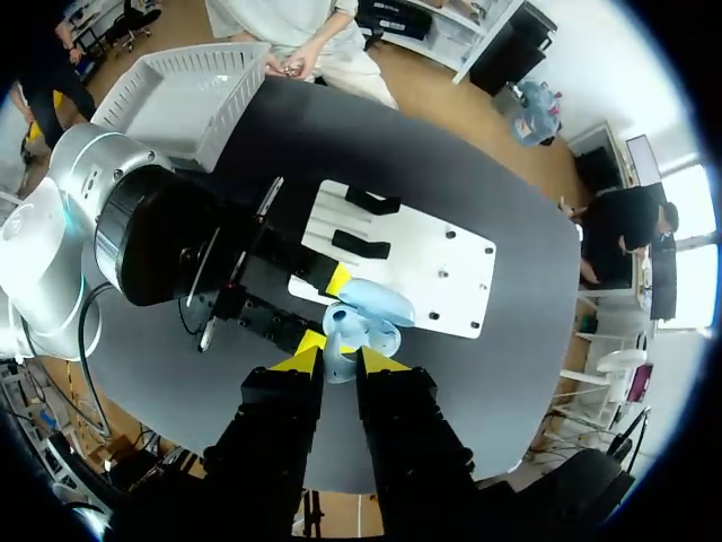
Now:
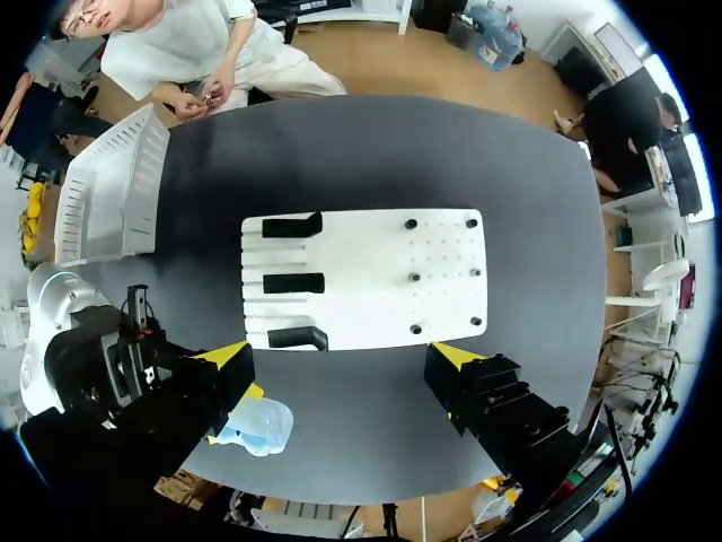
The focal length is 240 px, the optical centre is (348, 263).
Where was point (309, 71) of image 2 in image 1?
[377, 85]
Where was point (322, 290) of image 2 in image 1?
[385, 256]
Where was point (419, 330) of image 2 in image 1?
[436, 317]
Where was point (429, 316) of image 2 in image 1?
[445, 309]
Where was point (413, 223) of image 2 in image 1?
[452, 234]
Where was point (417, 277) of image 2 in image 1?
[446, 275]
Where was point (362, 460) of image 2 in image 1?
[349, 434]
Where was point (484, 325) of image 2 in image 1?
[479, 332]
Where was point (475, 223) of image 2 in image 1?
[491, 251]
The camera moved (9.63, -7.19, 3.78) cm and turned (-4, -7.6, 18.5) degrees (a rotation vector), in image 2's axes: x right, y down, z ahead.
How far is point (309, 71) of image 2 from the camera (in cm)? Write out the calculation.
Match in image 1: (377, 85)
Lens distortion: too large to triangulate
Estimated depth ≈ 56.7 cm
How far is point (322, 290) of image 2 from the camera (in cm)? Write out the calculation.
Match in image 1: (385, 256)
Lens distortion: small
With the camera's turn undone = (385, 256) rotated by (4, 7.6, -18.5) degrees = (411, 222)
Disparity in x = 411 − 322 = 89 px
Pixels from centre = 411 − 348 = 63 px
Depth = (focal length × move right − pixels from centre × move ahead) ÷ disparity = (240 × 9.63 − 63 × 3.78) ÷ 89 = (2311.2 − 238.14) ÷ 89 = 2073.06 ÷ 89 = 23.3 cm
